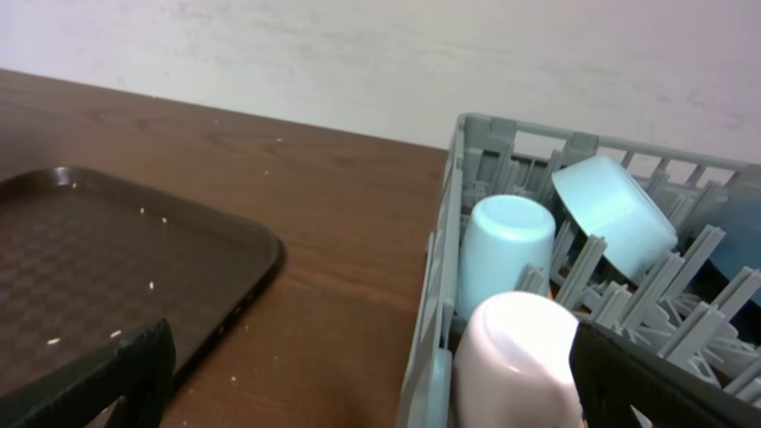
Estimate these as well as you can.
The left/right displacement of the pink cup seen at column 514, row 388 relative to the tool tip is 6.0 cm to the right.
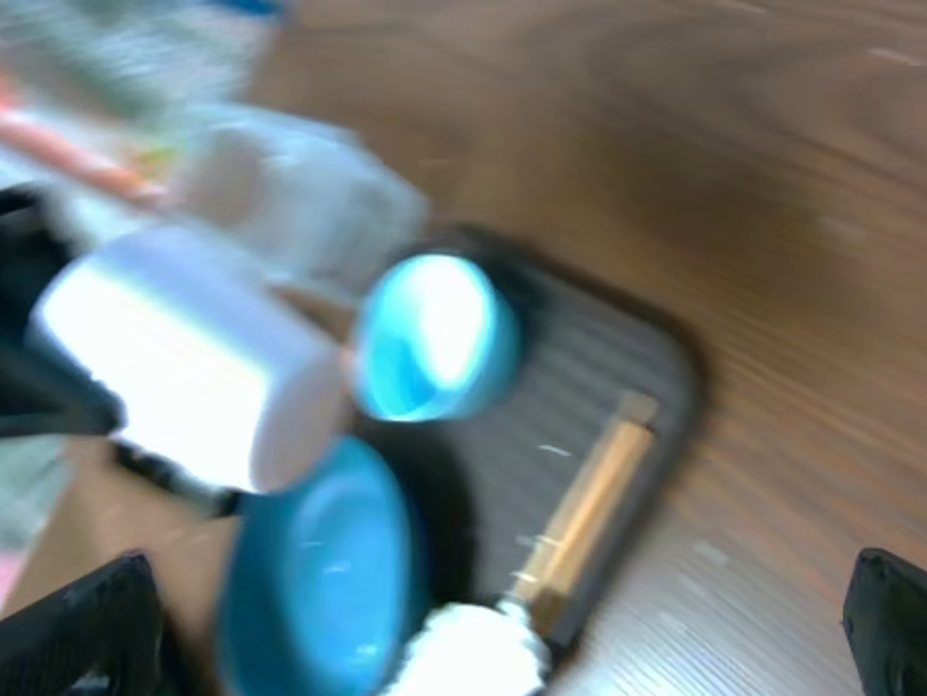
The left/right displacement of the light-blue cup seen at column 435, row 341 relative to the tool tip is 5.9 cm to the left.
